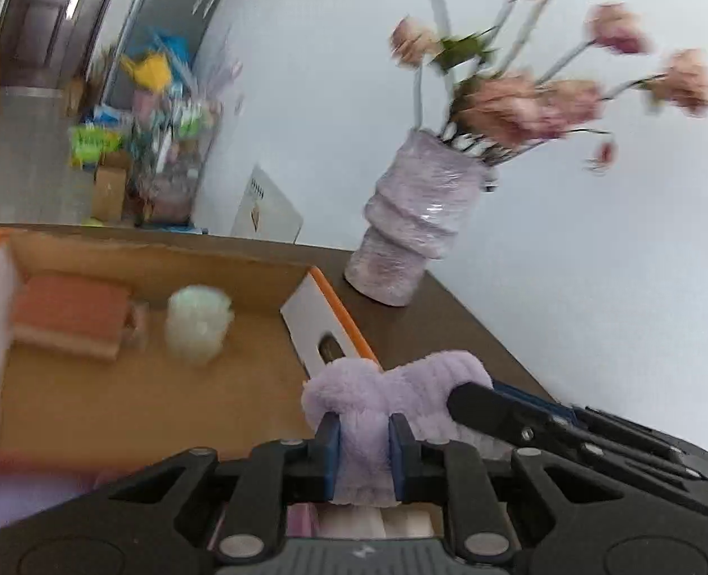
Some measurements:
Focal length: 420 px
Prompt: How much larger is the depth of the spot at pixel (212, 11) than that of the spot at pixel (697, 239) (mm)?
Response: 1811 millimeters

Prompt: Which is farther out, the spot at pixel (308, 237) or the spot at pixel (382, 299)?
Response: The spot at pixel (308, 237)

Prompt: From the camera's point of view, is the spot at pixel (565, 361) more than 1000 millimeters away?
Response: No

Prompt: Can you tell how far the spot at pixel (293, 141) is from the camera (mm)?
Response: 1280 millimeters

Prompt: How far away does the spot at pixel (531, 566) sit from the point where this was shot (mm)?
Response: 47 millimeters

